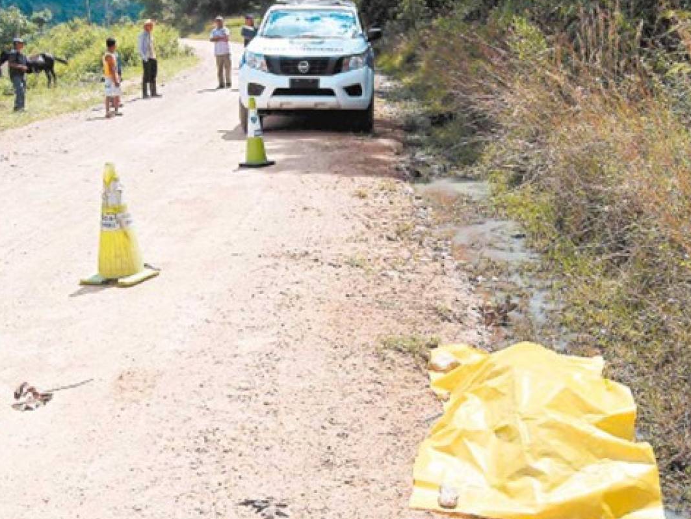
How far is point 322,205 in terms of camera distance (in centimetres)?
891

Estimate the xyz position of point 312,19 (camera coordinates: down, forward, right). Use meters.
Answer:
(-3.75, 13.92, -0.51)

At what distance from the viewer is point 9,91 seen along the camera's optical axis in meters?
27.7

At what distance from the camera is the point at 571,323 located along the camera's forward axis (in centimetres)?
574

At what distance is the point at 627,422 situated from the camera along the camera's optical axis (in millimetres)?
4049

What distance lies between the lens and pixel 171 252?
7.21 meters

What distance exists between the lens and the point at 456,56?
14.6 meters

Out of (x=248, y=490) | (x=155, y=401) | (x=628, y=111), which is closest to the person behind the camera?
(x=248, y=490)

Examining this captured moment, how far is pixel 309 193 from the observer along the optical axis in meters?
9.43

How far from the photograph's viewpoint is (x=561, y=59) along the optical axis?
9.42 m

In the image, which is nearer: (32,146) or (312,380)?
(312,380)

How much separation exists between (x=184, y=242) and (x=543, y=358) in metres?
3.91

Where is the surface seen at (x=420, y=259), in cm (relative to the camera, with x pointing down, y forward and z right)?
(0, 730, 61)

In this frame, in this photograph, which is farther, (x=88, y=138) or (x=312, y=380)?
(x=88, y=138)

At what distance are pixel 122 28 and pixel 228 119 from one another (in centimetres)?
2744

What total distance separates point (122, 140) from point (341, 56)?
3.66m

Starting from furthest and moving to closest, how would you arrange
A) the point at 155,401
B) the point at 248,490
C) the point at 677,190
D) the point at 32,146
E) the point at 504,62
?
the point at 32,146, the point at 504,62, the point at 677,190, the point at 155,401, the point at 248,490

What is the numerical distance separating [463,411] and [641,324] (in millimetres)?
1655

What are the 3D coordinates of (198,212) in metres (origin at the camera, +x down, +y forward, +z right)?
(-0.45, 8.55, -1.41)

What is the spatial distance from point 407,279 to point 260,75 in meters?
6.87

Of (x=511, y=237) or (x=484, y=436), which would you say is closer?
(x=484, y=436)

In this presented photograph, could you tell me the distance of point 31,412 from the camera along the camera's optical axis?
14.6 ft

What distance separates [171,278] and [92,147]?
7.16m
